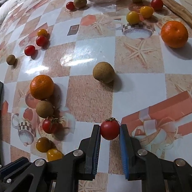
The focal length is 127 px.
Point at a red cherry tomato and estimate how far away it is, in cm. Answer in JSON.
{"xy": [109, 128], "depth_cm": 11.5}
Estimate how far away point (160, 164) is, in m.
0.07
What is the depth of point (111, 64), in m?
0.17
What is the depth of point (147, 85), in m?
0.15
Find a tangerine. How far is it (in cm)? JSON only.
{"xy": [174, 33], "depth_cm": 12.8}
